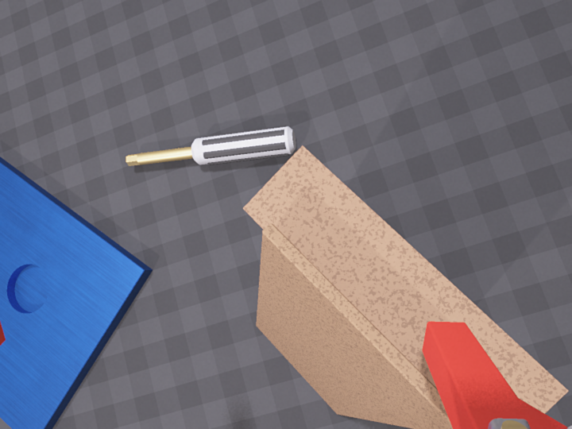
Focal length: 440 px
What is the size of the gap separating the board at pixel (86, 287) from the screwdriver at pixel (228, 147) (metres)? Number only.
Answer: 0.06
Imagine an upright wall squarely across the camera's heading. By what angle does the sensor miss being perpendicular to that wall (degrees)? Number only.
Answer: 14
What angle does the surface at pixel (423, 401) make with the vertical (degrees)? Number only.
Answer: 23
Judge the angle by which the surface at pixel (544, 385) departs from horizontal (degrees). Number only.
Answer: 0
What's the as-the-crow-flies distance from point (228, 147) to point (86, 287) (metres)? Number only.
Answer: 0.15
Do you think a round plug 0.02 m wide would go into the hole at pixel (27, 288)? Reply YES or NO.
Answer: YES
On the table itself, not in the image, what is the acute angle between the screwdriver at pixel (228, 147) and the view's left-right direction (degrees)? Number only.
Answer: 4
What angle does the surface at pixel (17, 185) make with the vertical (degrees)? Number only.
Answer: 90
